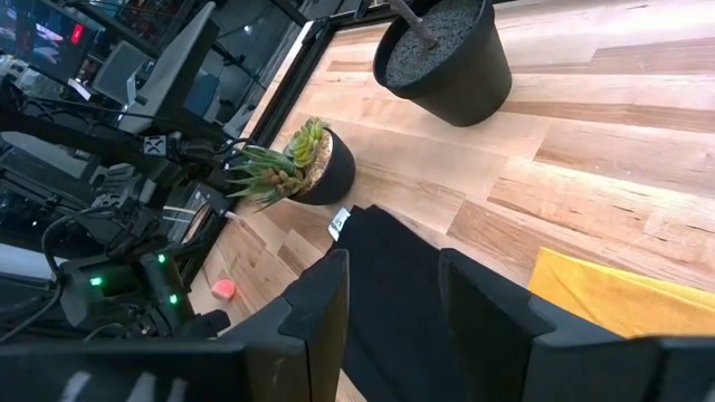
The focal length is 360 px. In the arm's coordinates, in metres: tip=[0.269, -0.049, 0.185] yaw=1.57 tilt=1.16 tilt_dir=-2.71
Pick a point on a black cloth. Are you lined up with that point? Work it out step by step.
Black cloth: pixel (400, 364)
Spot straight below the gripper: (600, 366)
Error right in the image: about -0.144 m
Error up in the image: about 0.019 m
Image right, in the arm's axes = (cos(yaw), sin(yaw)) = (cos(1.57), sin(1.57)) = (0.001, 1.000)
Image up, in the arm's axes = (-sin(yaw), cos(yaw)) = (-1.000, 0.001)
Move = error right * image right + error up * image up = -0.144 * (0.001, 1.000) + 0.019 * (-1.000, 0.001) = (-0.019, -0.144) m
Goal = tip + move = (0.269, -0.049) + (-0.019, -0.144) = (0.250, -0.193) m
Length of the move = sqrt((-0.019)^2 + (-0.144)^2) = 0.145 m
Lined up (within 0.02 m)? 0.145 >= 0.02, so no
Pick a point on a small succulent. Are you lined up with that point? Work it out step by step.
Small succulent: pixel (302, 150)
Spot straight below the gripper: (600, 366)
Error right in the image: about -0.220 m
Error up in the image: about 0.264 m
Image right, in the arm's axes = (cos(yaw), sin(yaw)) = (cos(1.57), sin(1.57)) = (0.001, 1.000)
Image up, in the arm's axes = (-sin(yaw), cos(yaw)) = (-1.000, 0.001)
Move = error right * image right + error up * image up = -0.220 * (0.001, 1.000) + 0.264 * (-1.000, 0.001) = (-0.264, -0.220) m
Goal = tip + move = (0.269, -0.049) + (-0.264, -0.220) = (0.005, -0.269) m
Length of the move = sqrt((-0.264)^2 + (-0.220)^2) = 0.344 m
Lined up (within 0.02 m)? 0.344 >= 0.02, so no
